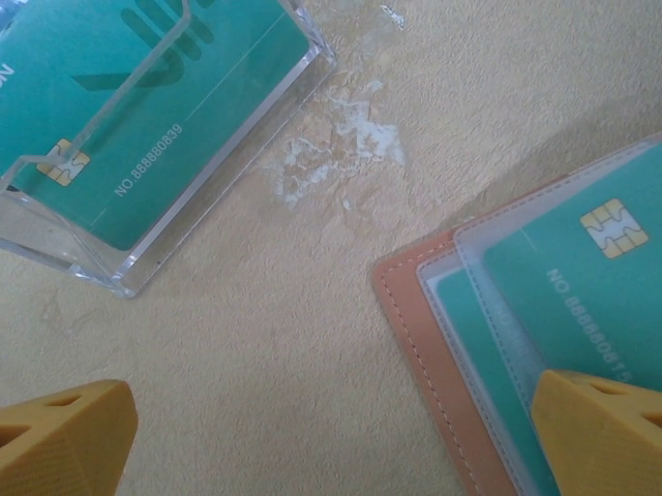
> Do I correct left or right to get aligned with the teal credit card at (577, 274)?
right
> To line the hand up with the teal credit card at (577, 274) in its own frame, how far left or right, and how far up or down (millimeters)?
right by 56; up by 26
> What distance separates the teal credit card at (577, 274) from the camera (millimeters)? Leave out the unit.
90
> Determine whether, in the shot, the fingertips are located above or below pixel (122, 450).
above
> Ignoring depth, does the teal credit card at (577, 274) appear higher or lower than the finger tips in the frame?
higher
